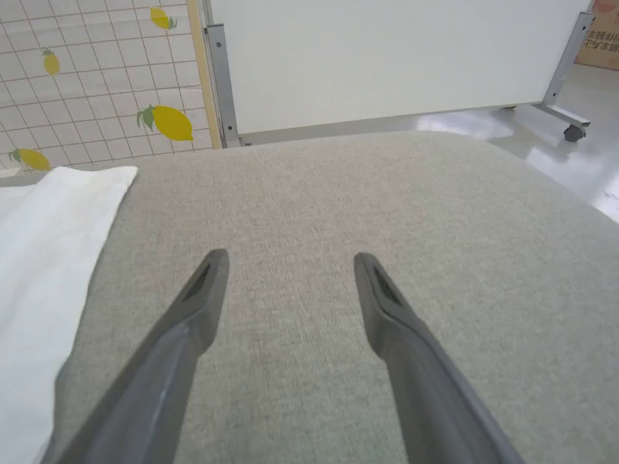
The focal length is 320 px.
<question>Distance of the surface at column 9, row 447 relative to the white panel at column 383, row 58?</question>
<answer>105.8 centimeters</answer>
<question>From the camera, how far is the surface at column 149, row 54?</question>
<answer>62.4 centimeters</answer>
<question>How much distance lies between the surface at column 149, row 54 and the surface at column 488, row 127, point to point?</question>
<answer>112.0 centimeters</answer>
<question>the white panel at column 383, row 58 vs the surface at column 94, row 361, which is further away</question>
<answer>the white panel at column 383, row 58</answer>
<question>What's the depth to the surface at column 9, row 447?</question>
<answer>9.7 centimeters</answer>
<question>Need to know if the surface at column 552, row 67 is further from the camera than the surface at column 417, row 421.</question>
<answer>yep</answer>
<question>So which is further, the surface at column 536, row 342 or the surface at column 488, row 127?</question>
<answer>the surface at column 488, row 127</answer>
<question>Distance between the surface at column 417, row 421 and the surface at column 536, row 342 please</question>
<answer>12.3 centimeters</answer>
